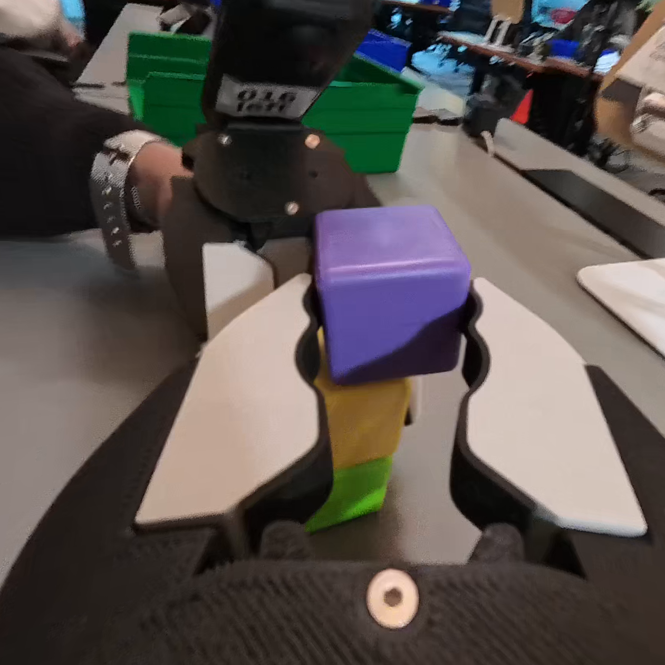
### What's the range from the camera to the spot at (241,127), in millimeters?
It's roughly 198mm from the lens.

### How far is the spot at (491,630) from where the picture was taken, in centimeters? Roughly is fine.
5cm, roughly.

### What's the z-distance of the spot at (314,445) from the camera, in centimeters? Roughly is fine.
The spot at (314,445) sits about 8cm away.

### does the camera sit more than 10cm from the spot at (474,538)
yes

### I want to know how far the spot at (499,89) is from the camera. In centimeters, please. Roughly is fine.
68cm from the camera.

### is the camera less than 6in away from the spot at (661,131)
no

